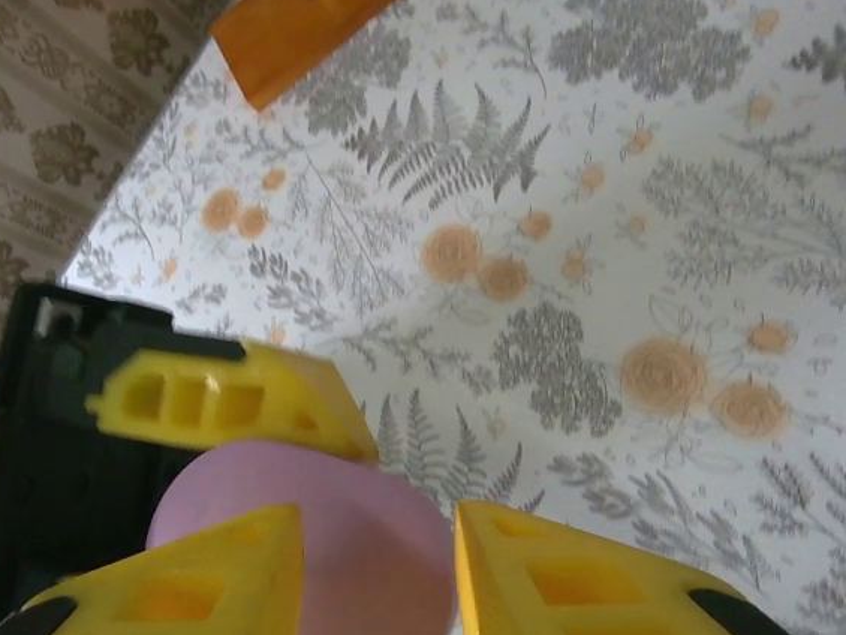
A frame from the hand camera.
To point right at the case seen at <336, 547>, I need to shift 0.7cm left and 1.2cm down.
